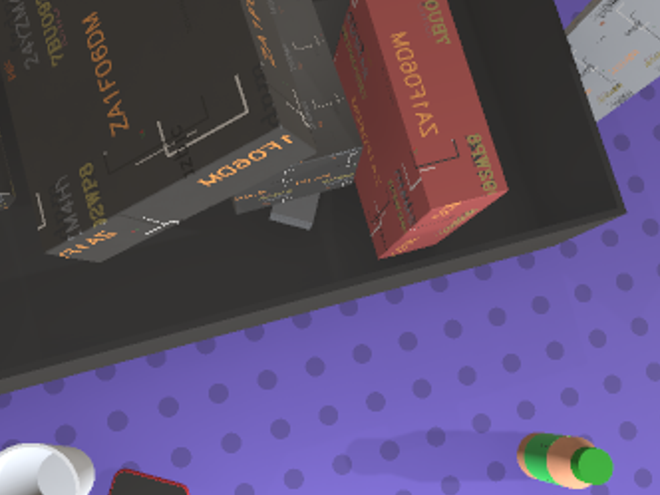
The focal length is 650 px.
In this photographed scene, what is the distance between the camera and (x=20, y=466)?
49.8 cm

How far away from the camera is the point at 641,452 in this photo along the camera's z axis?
25.26 inches

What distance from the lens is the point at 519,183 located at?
0.682m

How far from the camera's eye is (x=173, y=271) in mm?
603

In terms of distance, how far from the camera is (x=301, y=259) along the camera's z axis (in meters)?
0.626

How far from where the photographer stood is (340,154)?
48.9cm

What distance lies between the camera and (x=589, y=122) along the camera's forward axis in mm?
574

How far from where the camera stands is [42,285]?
0.580 meters

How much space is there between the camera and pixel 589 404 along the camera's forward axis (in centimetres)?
64.4
